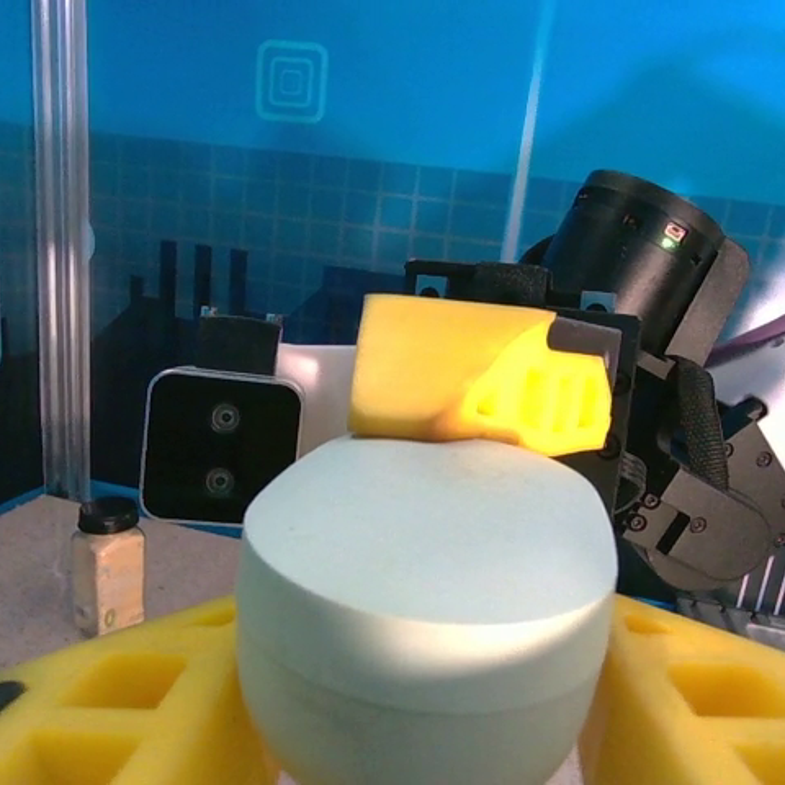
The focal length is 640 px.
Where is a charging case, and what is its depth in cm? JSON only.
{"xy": [427, 584], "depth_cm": 5.9}
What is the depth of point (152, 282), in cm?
72.1
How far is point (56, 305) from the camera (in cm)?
72.1
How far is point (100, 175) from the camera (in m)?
0.704
